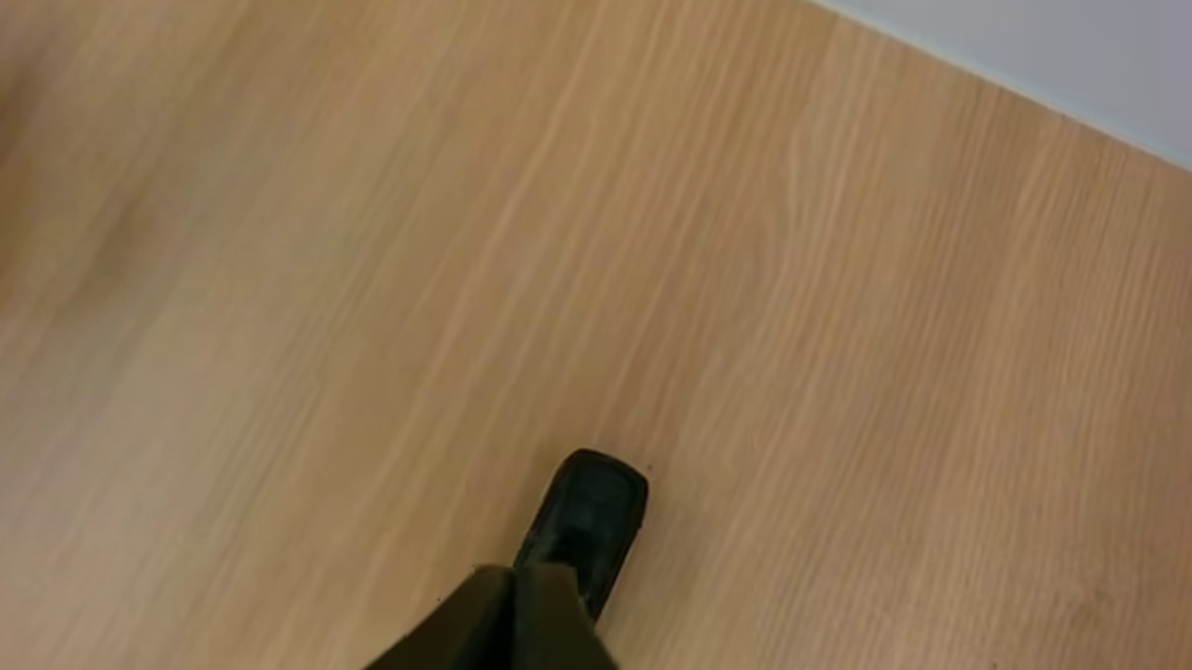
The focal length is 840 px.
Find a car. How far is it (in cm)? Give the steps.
Pixel: (593, 518)
Edges: (540, 509), (628, 550)
Apparent size = sqrt((628 - 540)**2 + (550 - 509)**2) = 97 px
True size ~ 3.4 cm
Depth = focal length * true size / apparent size = 840 * 3.4 / 97 = 29.4 cm
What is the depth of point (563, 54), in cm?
38.2
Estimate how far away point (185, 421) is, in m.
0.292
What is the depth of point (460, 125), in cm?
35.9
